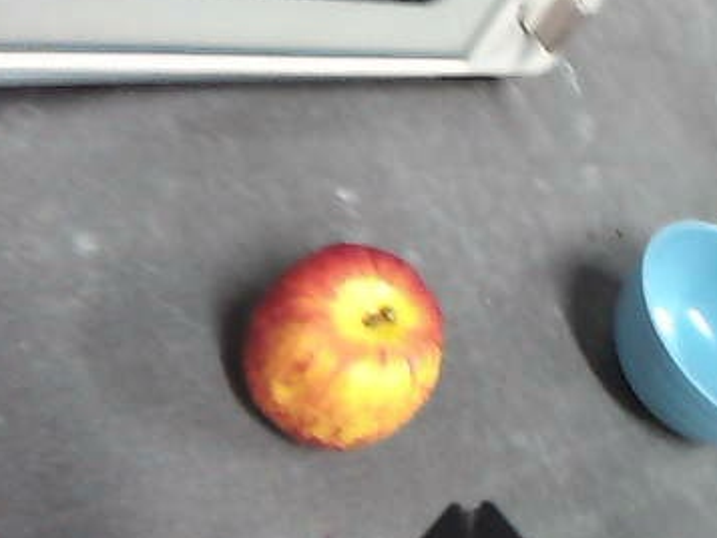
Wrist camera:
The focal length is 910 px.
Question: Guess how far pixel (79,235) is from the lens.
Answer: I'd say 0.376 metres.

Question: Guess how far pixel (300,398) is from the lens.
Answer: I'd say 0.326 metres.

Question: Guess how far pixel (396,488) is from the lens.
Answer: I'd say 0.367 metres.

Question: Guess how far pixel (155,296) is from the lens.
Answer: I'd say 0.375 metres.

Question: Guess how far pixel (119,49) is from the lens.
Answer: I'd say 0.391 metres.

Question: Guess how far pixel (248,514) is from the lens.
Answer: I'd say 0.338 metres.

